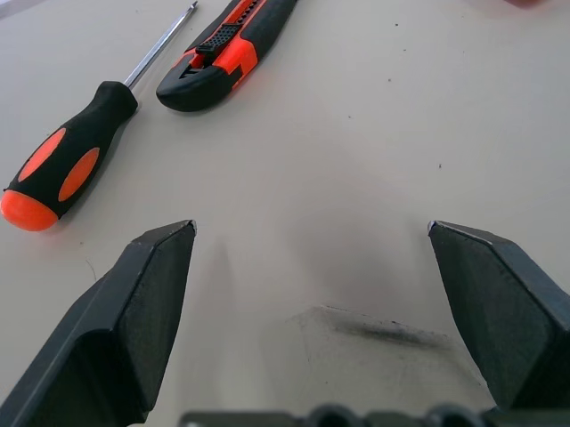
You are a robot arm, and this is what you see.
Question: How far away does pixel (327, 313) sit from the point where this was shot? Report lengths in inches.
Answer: Maybe 4.4 inches.

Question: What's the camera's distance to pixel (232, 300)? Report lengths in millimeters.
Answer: Roughly 119 millimeters.

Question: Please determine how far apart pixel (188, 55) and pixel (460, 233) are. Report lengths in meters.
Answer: About 0.151 meters apart.

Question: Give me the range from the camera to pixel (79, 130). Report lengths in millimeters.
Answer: Pixel (79, 130) sits about 158 millimeters away.

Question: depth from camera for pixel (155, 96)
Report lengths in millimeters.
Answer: The depth is 197 millimeters.

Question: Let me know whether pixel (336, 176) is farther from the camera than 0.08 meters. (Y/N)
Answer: Y

